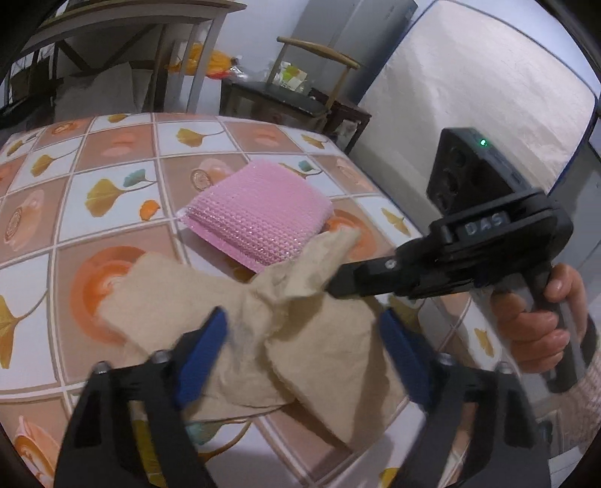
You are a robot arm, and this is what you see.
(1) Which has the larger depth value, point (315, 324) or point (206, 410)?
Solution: Point (315, 324)
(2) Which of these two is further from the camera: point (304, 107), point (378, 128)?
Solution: Point (378, 128)
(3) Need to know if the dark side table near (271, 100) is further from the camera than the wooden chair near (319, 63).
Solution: No
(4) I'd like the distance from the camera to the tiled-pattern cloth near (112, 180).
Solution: 147mm
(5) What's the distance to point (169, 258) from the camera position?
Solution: 130mm
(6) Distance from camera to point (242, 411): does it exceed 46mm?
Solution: Yes
